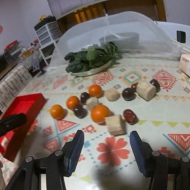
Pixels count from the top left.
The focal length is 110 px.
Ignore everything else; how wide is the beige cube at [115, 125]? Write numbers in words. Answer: Twenty-three millimetres.
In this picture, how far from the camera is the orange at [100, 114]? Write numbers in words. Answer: One hundred eighty millimetres.
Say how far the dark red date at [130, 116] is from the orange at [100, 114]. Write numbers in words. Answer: Fifty-one millimetres.
